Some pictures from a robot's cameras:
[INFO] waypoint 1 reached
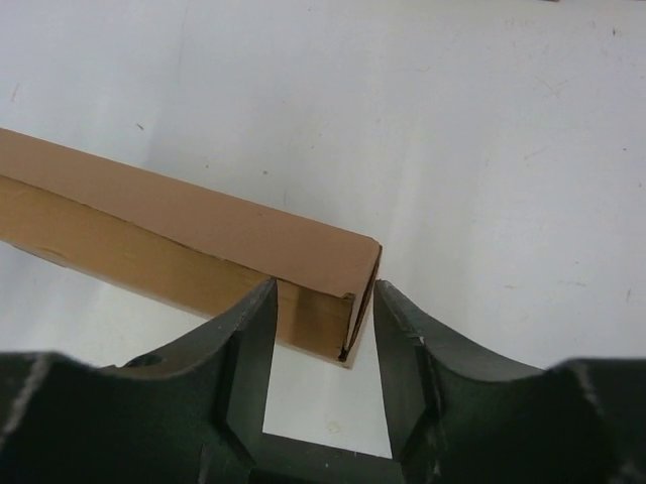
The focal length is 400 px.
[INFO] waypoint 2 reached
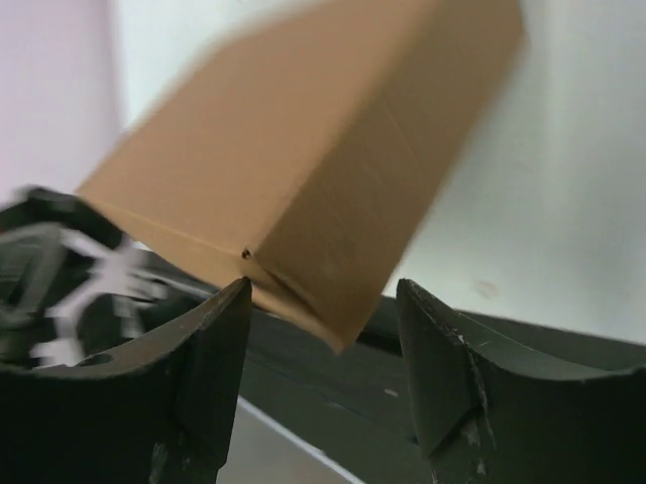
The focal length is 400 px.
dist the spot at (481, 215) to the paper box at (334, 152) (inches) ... 5.3
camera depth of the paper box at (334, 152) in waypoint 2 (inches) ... 5.0
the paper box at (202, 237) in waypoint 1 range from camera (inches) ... 7.6
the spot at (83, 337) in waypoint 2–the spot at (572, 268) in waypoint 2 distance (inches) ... 19.2
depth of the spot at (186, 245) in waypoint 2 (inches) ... 6.2
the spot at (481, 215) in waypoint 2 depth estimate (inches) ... 9.1
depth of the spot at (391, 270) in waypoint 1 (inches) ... 14.9
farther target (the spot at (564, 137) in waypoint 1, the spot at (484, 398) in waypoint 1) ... spot at (564, 137) in waypoint 1
